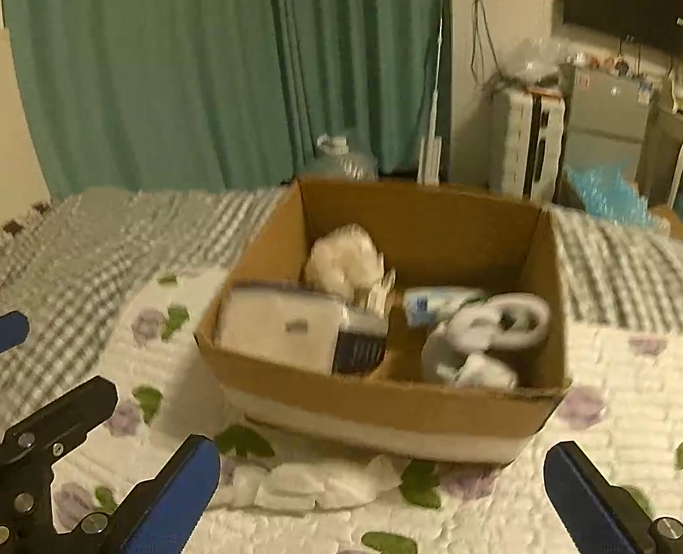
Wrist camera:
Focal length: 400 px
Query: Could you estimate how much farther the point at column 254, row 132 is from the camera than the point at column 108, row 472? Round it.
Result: 155 cm
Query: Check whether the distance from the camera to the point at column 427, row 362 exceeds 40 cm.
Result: No
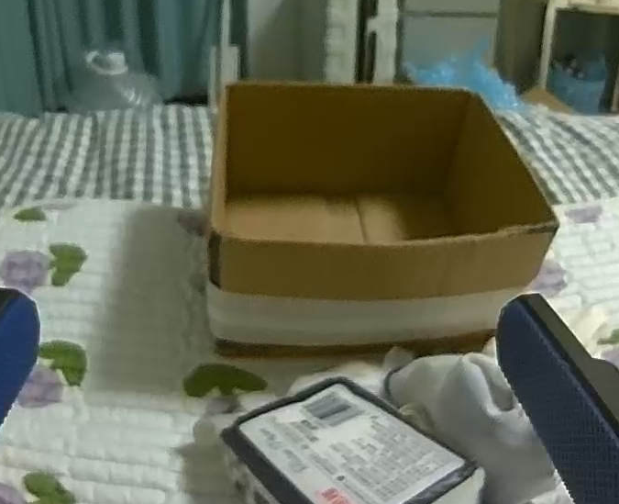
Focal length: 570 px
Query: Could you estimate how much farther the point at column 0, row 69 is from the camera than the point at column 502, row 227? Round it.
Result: 127 cm
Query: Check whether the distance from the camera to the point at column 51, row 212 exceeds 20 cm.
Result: Yes
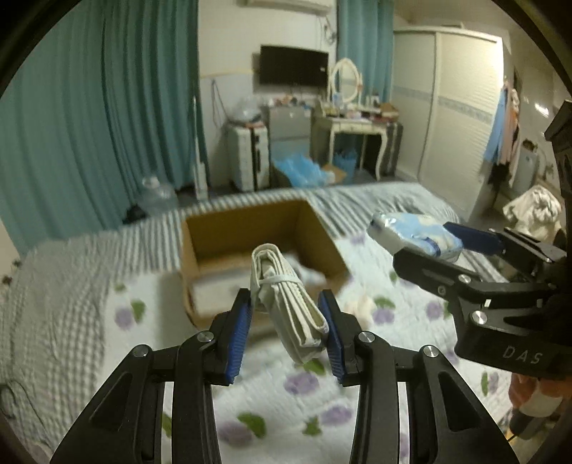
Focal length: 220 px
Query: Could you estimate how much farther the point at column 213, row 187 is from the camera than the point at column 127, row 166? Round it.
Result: 50 cm
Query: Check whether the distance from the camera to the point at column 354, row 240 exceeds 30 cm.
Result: Yes
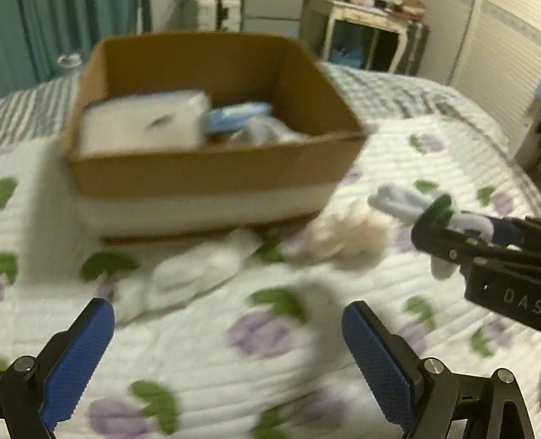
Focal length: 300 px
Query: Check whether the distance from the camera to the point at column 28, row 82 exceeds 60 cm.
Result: Yes
